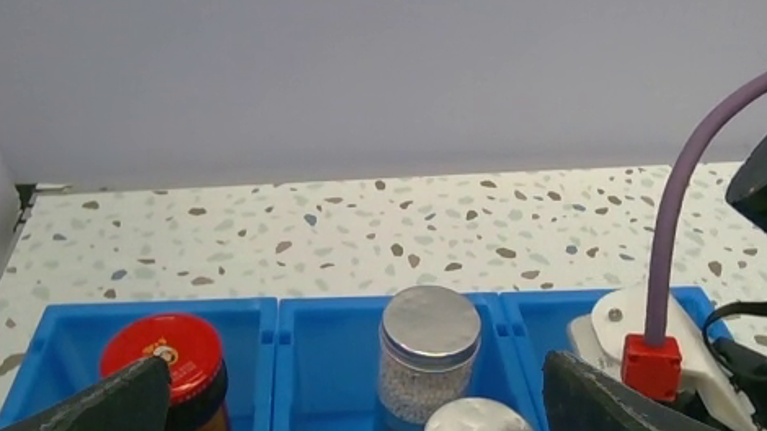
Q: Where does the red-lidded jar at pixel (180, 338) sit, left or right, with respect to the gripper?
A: left
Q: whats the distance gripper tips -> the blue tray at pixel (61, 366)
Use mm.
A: 336 millimeters
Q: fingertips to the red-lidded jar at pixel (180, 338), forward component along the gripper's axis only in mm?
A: 130 millimeters
